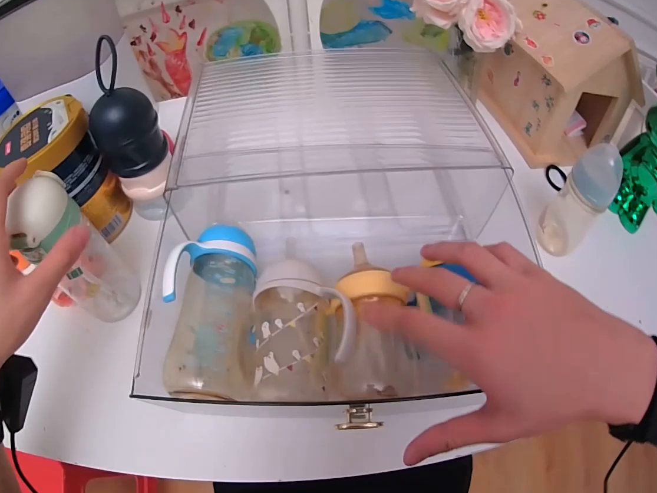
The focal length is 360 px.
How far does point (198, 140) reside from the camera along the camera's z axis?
0.487 m

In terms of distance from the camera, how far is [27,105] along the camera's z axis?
35.6cm

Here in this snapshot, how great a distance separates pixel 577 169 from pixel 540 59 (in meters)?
0.181

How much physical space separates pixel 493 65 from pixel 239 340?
583mm

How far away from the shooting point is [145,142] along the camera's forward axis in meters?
0.344

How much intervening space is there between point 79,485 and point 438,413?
0.662 metres

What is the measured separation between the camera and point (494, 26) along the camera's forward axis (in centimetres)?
36.7

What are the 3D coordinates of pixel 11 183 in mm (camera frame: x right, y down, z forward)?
(-232, -51, 189)

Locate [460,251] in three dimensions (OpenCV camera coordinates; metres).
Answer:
(0.088, 0.003, 0.228)

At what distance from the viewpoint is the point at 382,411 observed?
316 mm

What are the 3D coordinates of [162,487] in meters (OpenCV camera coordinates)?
(-0.408, 0.640, 0.722)

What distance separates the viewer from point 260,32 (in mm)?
635

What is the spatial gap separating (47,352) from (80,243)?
0.213 meters

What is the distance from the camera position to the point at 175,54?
62.6cm

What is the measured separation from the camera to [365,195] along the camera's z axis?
44.6 cm

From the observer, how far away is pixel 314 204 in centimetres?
43.7

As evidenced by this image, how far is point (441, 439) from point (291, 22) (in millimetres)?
731
